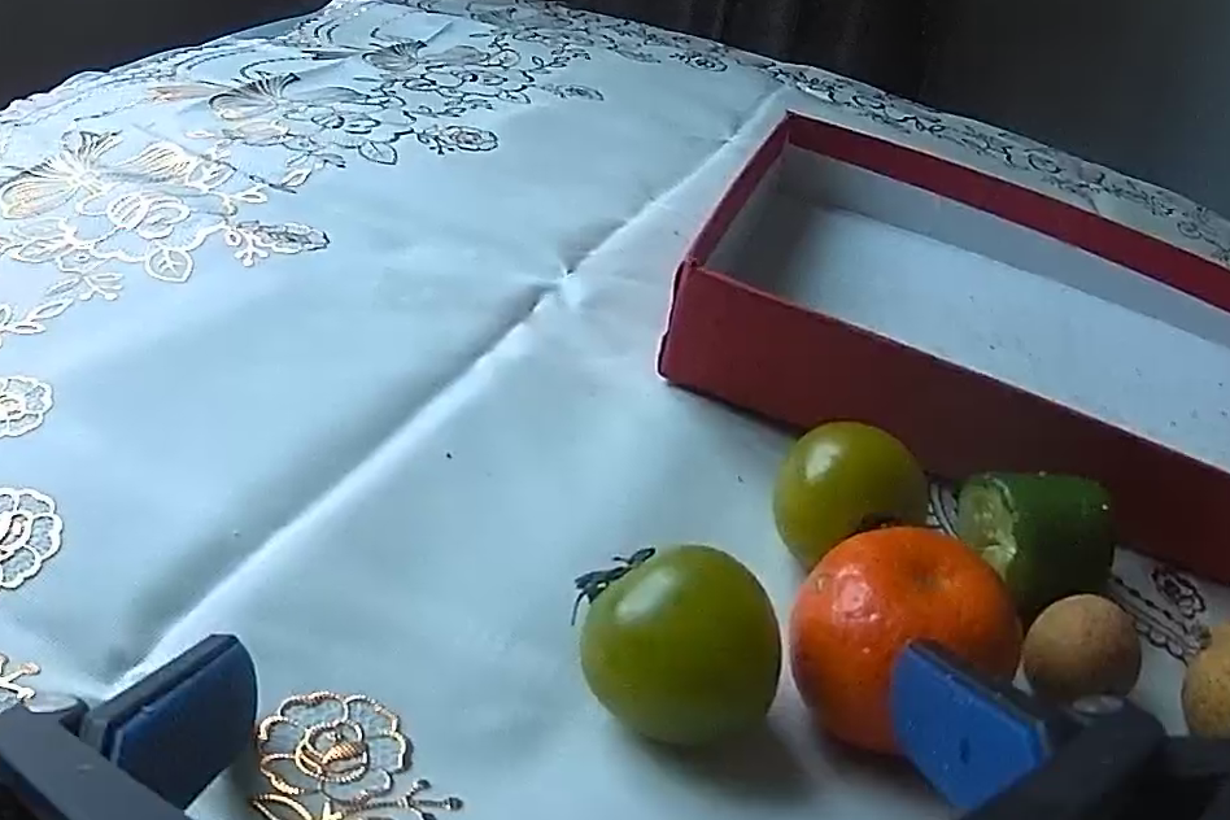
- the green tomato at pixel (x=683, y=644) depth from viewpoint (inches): 6
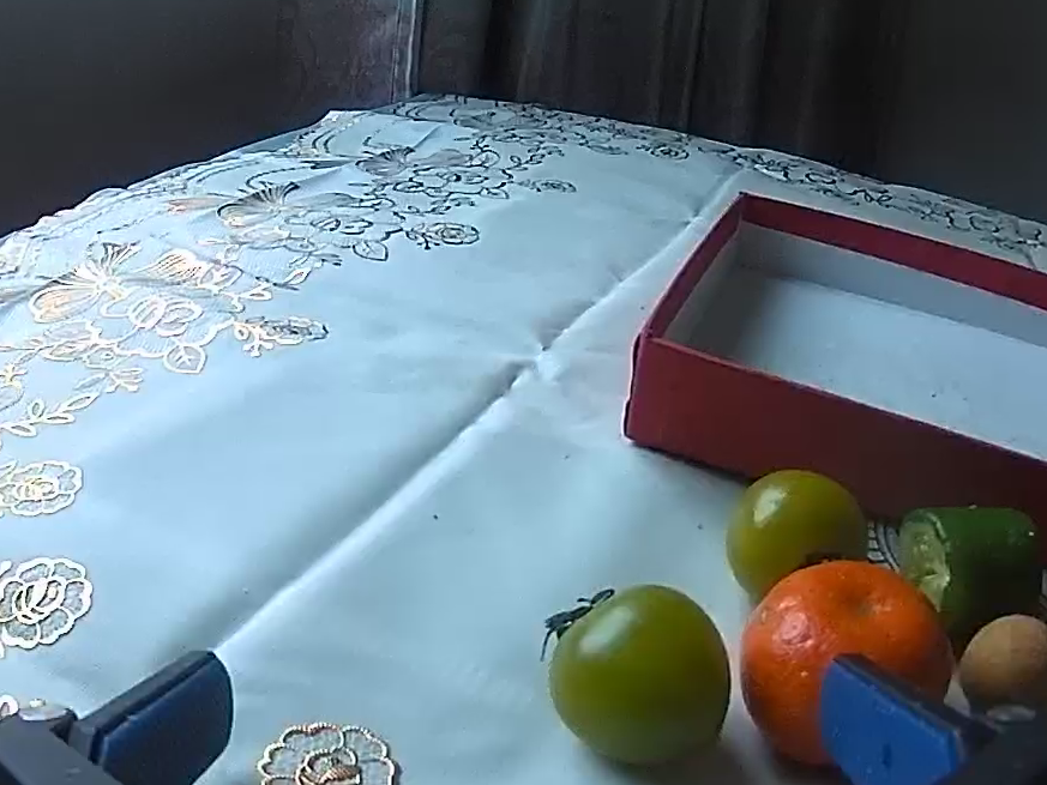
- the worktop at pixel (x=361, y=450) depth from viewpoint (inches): 10
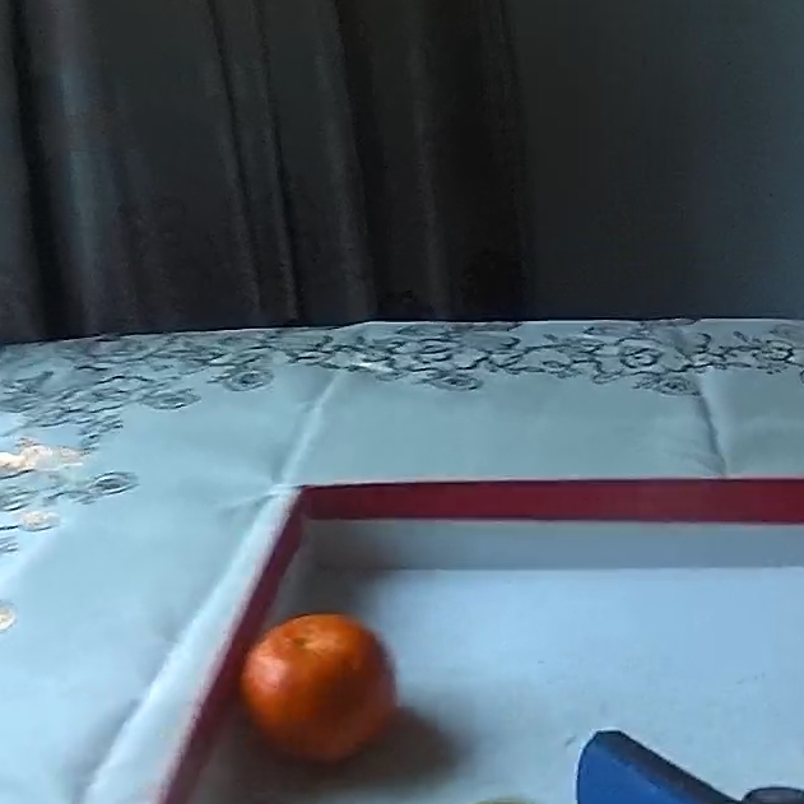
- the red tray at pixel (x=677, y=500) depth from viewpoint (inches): 13
